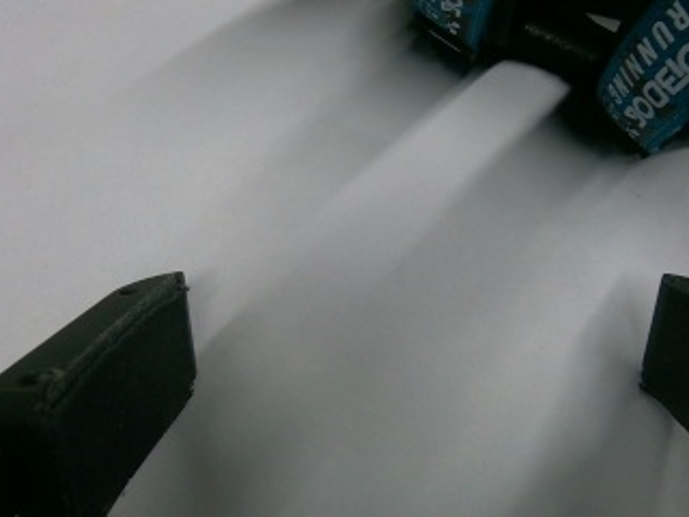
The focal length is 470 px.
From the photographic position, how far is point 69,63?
0.15 metres

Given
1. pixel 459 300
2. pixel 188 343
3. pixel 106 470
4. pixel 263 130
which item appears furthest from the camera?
pixel 263 130

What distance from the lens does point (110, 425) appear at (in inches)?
2.47

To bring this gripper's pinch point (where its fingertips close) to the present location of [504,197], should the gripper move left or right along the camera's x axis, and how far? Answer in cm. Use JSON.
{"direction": "right", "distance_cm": 2.4}

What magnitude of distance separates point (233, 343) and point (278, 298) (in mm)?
14

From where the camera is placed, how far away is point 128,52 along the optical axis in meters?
0.15

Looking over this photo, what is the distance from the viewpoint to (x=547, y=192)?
0.12m

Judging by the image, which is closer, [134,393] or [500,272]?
[134,393]

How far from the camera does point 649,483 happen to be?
0.270 feet

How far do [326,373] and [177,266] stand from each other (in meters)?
0.04

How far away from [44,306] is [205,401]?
0.142 feet

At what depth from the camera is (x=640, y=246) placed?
0.11 metres

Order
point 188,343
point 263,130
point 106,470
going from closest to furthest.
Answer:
1. point 106,470
2. point 188,343
3. point 263,130

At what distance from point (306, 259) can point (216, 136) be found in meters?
0.05

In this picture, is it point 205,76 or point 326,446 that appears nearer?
point 326,446

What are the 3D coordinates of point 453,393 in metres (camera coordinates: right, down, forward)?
(0.023, 0.029, 0.097)

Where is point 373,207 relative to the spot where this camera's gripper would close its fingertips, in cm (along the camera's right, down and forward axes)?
(-1.1, -1.9, 0.7)

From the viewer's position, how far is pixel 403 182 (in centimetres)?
12.2

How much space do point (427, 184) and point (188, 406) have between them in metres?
0.08

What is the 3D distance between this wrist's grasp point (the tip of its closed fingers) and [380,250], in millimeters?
13

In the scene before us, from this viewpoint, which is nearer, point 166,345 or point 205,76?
point 166,345

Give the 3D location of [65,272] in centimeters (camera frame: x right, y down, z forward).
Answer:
(-6.7, 0.3, 11.6)

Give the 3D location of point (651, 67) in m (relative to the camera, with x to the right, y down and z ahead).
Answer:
(0.062, -0.038, 0.089)

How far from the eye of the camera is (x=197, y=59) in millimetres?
145

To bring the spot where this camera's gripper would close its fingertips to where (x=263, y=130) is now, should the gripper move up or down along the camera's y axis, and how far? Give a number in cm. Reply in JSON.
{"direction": "up", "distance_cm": 4.3}

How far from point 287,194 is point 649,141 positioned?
0.285ft

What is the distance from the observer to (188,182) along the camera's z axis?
12.5 centimetres
